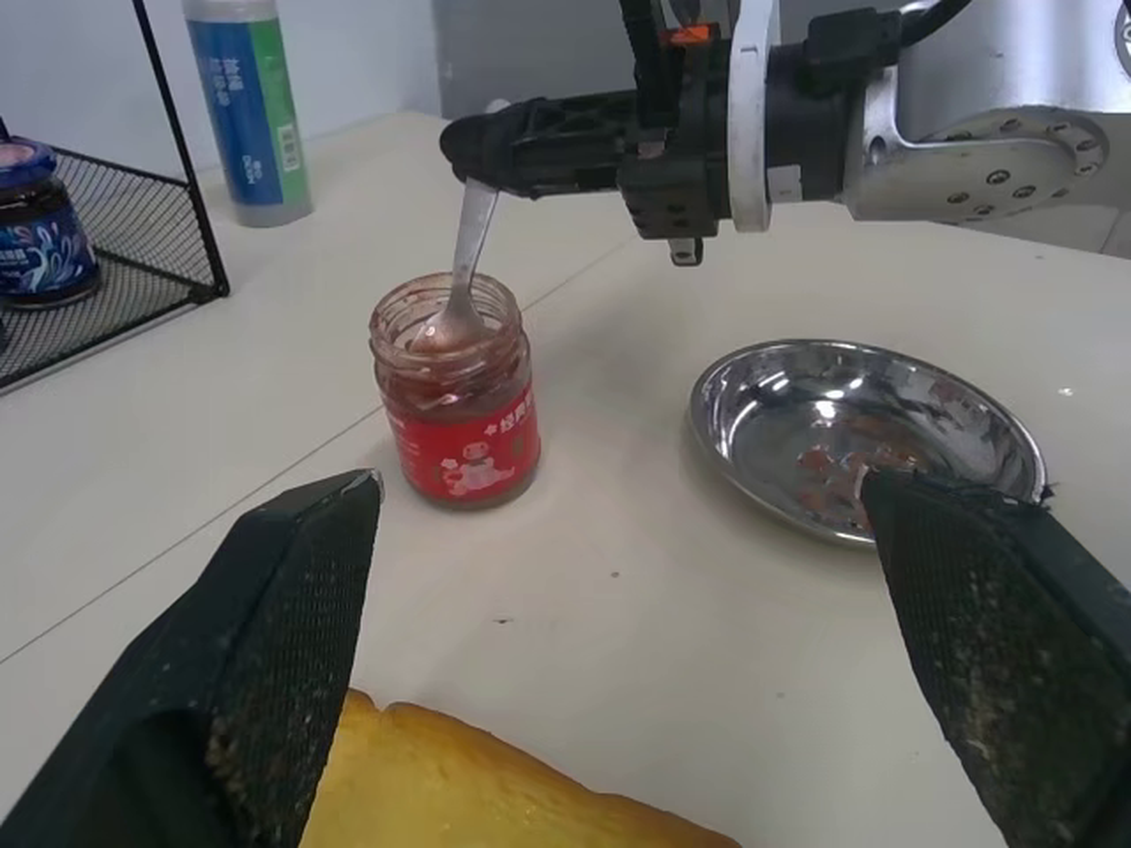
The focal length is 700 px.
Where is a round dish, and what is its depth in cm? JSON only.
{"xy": [865, 433], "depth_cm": 31.4}
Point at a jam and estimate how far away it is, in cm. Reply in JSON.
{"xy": [455, 403], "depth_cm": 24.7}
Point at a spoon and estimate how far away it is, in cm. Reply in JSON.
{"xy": [463, 267], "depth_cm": 25.3}
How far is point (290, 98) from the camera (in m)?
0.489
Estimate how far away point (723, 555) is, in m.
0.261
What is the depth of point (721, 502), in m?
0.284
